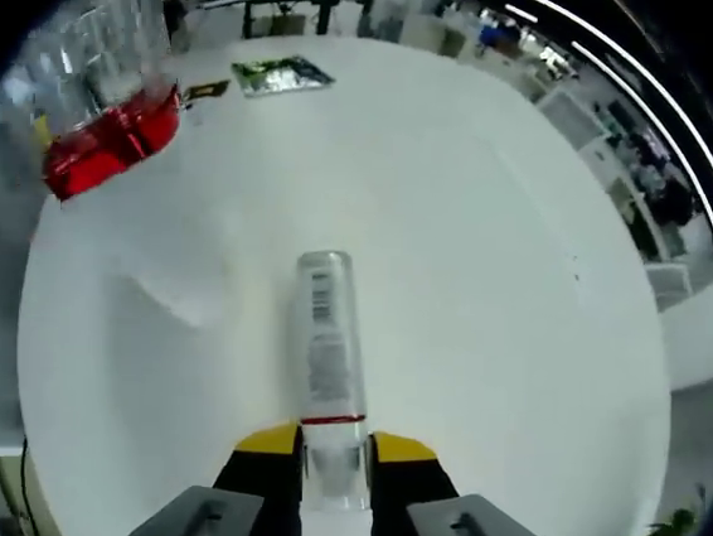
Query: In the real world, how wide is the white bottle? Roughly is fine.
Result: Something like 0.03 m.
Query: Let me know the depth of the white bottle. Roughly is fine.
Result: Depth: 0.11 m.
